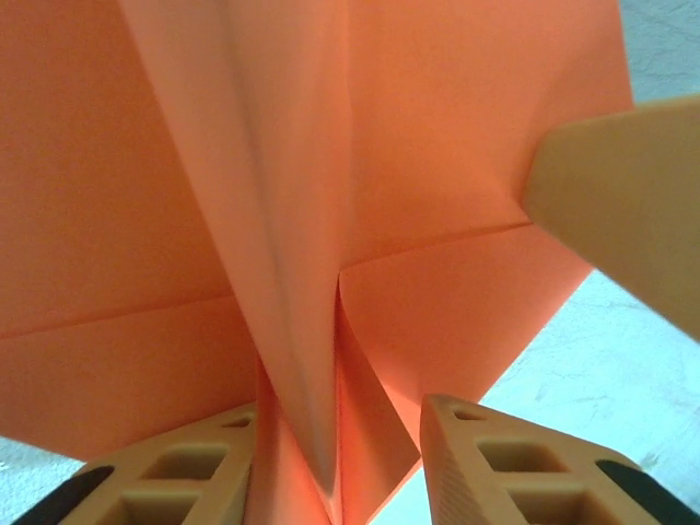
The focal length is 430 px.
Relative to the camera, point (459, 137) sits at a depth of 3.0 inches.
Point (459, 137) and point (566, 105) are 0.8 inches apart.
Of point (295, 153) and point (523, 407), the camera is closer to point (295, 153).
Point (147, 352) lies at roughly 3.1 inches from the camera.
The estimated depth of point (305, 467) from the camera is 3.0 inches.
The depth of point (249, 100) is 2.5 inches.
The photo places point (566, 105) at a depth of 2.9 inches.
